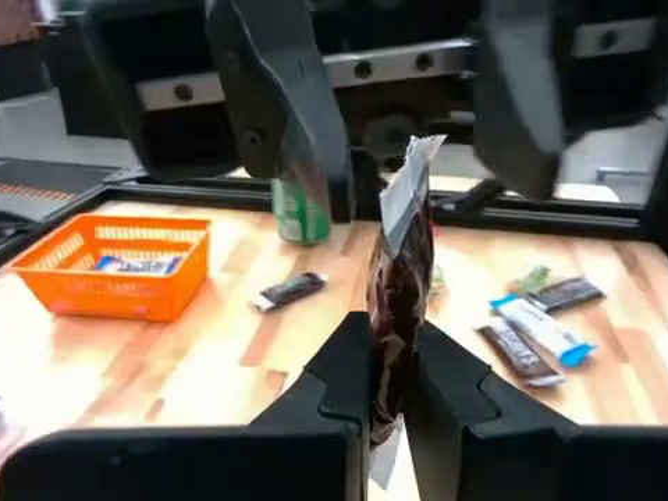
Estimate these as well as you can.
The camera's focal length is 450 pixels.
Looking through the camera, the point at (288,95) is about 11 cm away.
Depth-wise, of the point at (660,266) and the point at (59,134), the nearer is the point at (660,266).
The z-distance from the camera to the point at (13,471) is 4 cm.
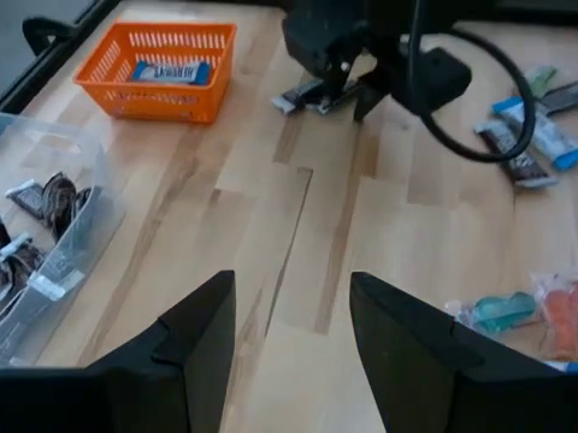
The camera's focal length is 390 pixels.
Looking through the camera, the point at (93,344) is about 29 cm away.
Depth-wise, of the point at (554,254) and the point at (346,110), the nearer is the point at (554,254).
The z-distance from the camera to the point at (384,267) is 32 cm.
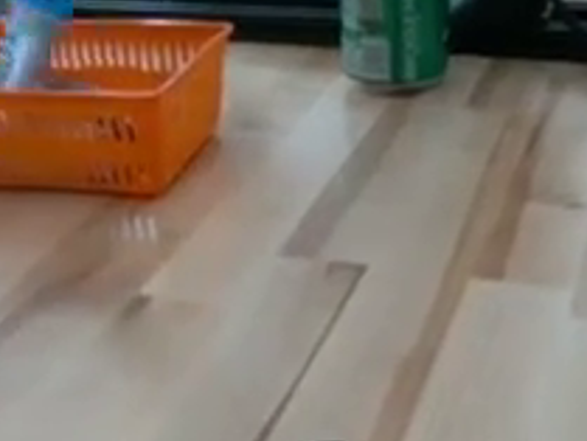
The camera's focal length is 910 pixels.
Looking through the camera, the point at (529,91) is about 55 cm away.
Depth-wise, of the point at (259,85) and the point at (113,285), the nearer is the point at (113,285).
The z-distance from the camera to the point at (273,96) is 57 cm.
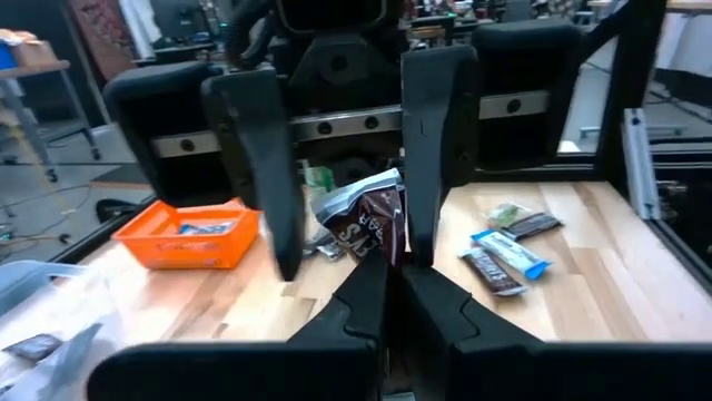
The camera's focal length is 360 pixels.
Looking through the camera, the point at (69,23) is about 390 cm away.
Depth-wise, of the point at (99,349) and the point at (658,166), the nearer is the point at (99,349).
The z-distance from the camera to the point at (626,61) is 46 cm.
